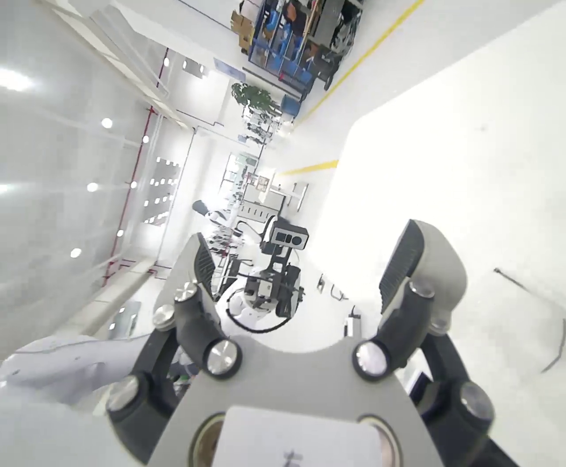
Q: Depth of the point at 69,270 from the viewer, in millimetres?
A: I'd estimate 4899 millimetres.
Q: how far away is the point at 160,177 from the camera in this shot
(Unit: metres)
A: It's about 6.64 metres away.
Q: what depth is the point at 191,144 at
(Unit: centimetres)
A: That's 660 centimetres.
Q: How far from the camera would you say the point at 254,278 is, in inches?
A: Looks like 11 inches.
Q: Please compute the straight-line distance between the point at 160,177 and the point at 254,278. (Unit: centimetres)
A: ~801 centimetres
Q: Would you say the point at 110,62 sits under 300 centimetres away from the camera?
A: No.
